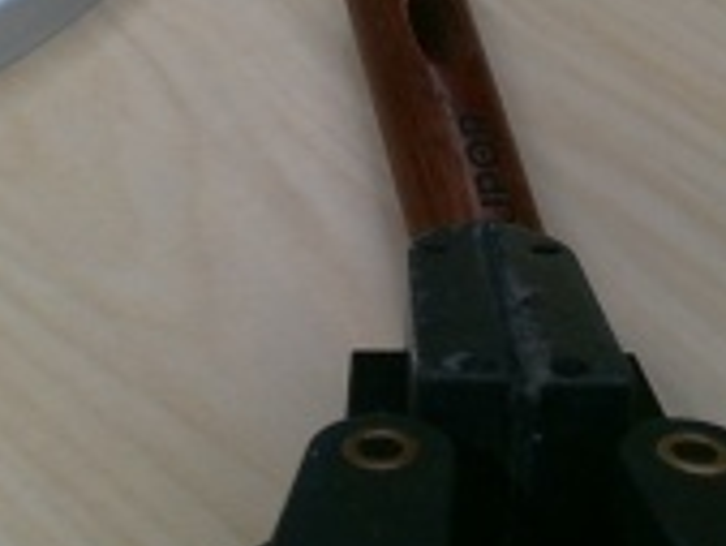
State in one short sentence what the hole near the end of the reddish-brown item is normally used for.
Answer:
It is normally used for hanging the item up.
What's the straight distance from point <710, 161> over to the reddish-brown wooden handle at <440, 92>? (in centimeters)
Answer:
5.7
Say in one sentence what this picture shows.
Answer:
A dark gripper with brass-coloured rings is at the bottom of the view, with a reddish-brown wooden handle extending beyond it over a pale surface and part of a grey object in the top left corner.
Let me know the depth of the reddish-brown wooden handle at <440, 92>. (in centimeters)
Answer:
11.5
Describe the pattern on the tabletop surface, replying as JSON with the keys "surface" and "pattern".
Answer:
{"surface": "tabletop", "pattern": "pale wood grain"}
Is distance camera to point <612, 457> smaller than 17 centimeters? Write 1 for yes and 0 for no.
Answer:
1
